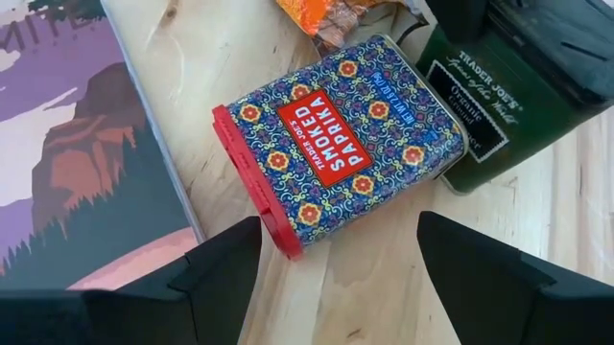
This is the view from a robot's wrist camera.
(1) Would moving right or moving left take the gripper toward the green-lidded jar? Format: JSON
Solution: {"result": "right"}
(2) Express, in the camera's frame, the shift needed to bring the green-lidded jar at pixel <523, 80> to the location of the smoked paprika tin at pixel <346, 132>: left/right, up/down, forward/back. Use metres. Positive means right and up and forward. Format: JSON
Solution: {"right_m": -0.053, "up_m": -0.013, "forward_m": 0.021}
